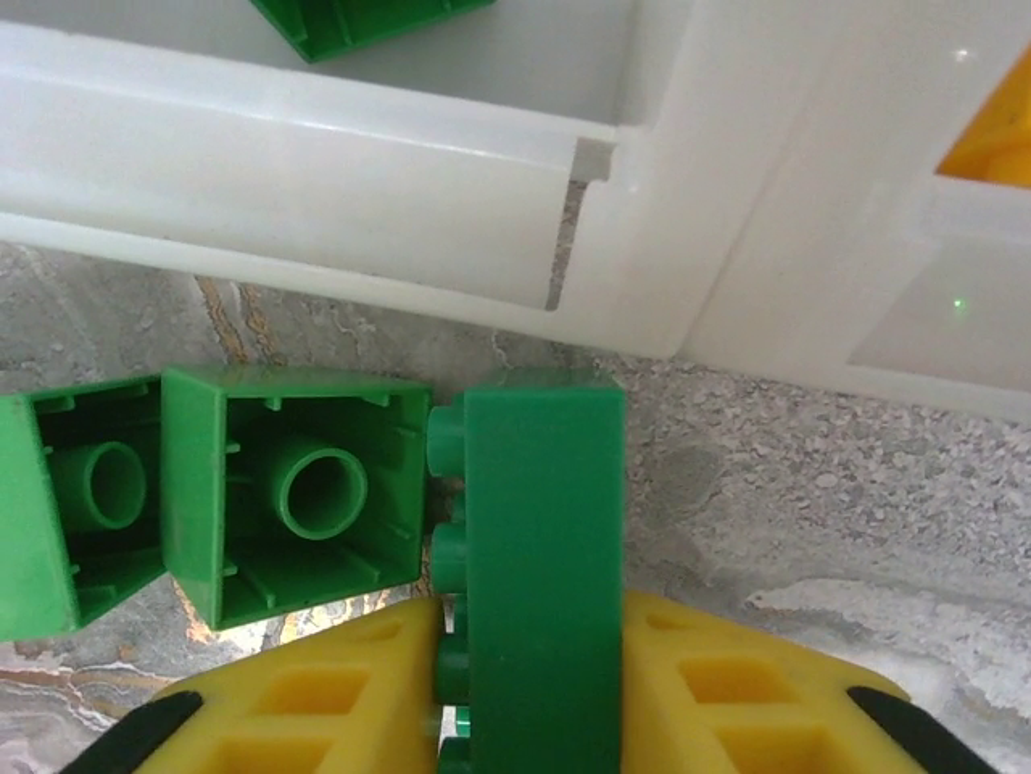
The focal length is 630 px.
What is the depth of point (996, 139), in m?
0.068
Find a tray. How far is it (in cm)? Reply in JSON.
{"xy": [679, 178], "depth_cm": 5.3}
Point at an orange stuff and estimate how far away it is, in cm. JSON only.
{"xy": [991, 145], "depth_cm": 6.9}
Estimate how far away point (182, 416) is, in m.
0.084
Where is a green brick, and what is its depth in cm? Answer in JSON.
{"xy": [540, 534], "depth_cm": 7.5}
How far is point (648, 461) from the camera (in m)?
0.106
